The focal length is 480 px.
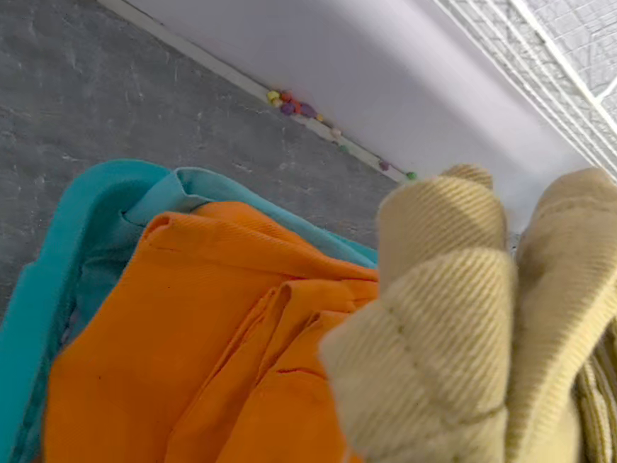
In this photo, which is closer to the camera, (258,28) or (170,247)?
(170,247)

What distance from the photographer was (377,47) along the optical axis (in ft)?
1.441

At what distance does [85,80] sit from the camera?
40.0cm

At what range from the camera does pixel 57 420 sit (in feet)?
0.782

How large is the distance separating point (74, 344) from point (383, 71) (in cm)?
33.6

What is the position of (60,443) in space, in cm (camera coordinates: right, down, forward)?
(-9.7, 8.2, 23.5)

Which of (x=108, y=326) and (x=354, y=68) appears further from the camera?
(x=354, y=68)

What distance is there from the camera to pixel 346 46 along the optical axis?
1.454ft

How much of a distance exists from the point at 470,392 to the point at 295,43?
42.7 centimetres

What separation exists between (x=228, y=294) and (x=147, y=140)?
7.83 inches

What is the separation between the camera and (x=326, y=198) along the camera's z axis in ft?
1.645

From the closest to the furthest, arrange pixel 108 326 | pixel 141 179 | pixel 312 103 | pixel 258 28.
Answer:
pixel 108 326
pixel 141 179
pixel 258 28
pixel 312 103

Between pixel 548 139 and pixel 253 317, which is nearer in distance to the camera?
pixel 253 317

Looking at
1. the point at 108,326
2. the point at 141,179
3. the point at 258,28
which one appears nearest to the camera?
the point at 108,326

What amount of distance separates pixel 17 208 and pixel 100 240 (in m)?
0.104

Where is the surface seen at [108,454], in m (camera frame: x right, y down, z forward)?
(-0.079, 0.088, 0.234)

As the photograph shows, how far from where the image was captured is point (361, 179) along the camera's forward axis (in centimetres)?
54.0

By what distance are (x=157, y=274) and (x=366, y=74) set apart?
0.297 m

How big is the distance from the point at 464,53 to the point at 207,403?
35.1 cm

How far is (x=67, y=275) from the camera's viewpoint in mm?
256

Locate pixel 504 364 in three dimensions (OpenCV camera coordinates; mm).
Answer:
(29, 19, 66)

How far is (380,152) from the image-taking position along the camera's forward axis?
567 millimetres

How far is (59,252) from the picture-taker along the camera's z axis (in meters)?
0.257
